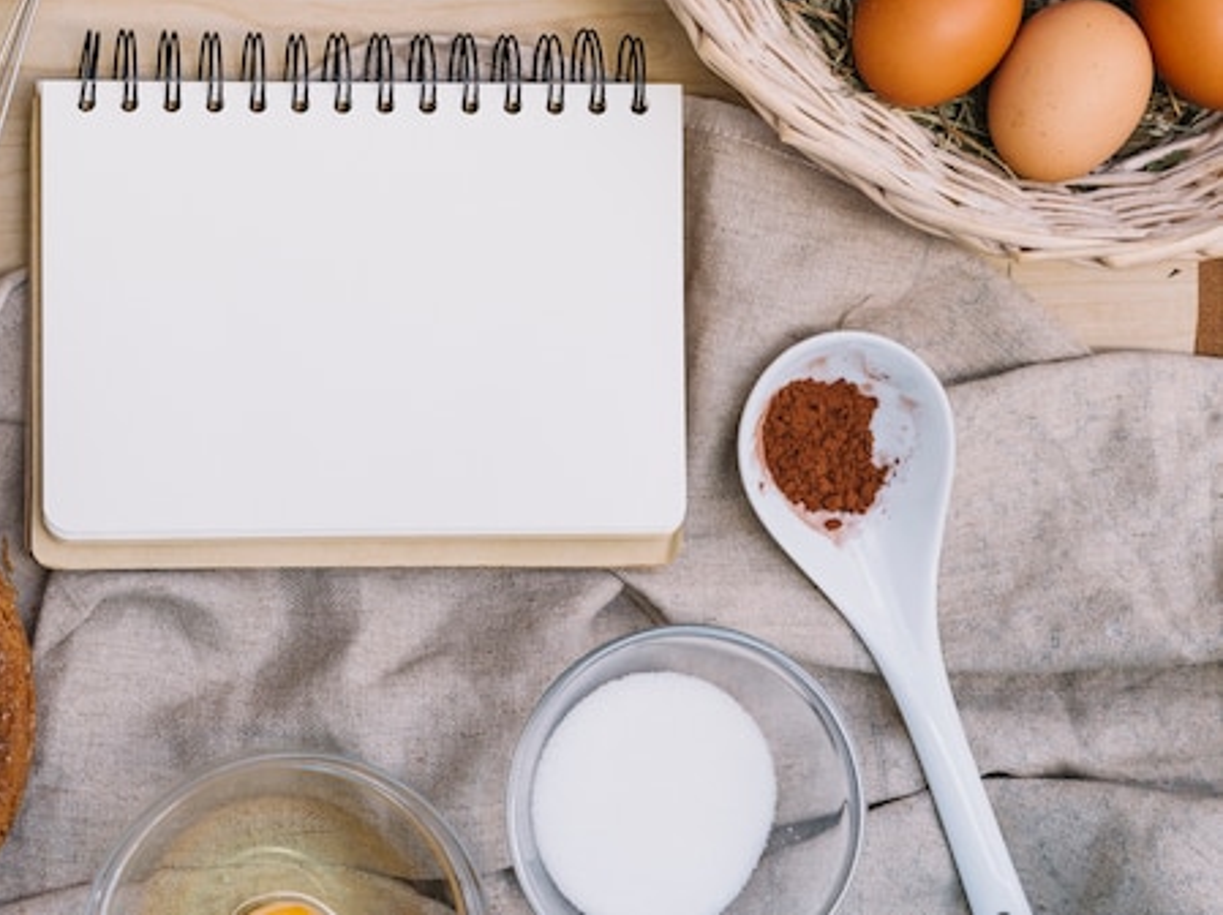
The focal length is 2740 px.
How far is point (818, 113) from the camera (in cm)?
78.0
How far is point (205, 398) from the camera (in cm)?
83.2
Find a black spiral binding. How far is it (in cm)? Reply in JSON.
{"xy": [374, 72], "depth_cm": 83.5}
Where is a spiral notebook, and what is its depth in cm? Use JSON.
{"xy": [358, 306], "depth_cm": 83.2}
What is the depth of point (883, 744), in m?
0.85
